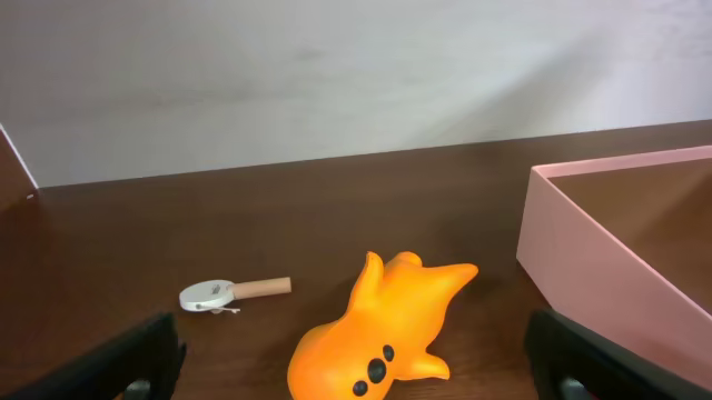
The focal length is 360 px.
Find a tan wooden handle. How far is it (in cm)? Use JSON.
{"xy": [270, 287], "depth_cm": 34.1}
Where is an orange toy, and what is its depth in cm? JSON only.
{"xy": [359, 351], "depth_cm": 21.4}
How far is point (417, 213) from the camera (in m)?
0.448
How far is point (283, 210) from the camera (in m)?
0.484
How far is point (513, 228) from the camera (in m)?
0.403
